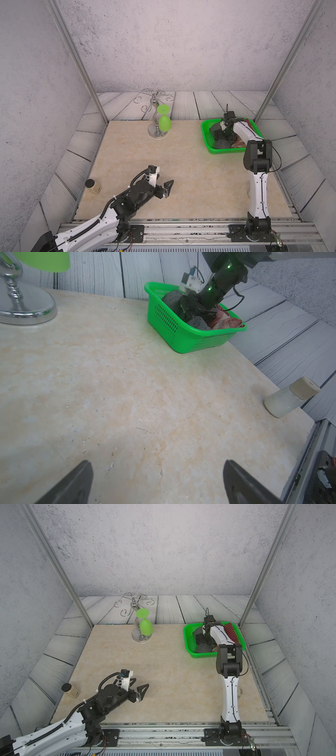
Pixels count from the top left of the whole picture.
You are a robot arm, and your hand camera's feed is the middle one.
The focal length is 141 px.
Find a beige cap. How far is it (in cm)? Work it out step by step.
Location: (304, 388)
Opposite edges: (297, 396), (312, 381)
Span in pixels = √((312 − 297)² + (396 − 381)²) = 21 px
Physical span ≈ 5.2 cm
Distance from the camera = focal length × physical span ÷ span in pixels = 141 × 5.2 ÷ 21 = 34.9 cm
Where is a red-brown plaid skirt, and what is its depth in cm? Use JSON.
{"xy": [226, 322], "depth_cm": 45.8}
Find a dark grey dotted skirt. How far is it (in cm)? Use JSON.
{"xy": [172, 296], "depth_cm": 43.9}
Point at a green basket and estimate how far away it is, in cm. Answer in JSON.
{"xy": [166, 323], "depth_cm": 41.4}
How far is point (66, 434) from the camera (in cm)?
20.2
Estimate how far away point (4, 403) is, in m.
0.197
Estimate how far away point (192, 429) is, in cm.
28.4
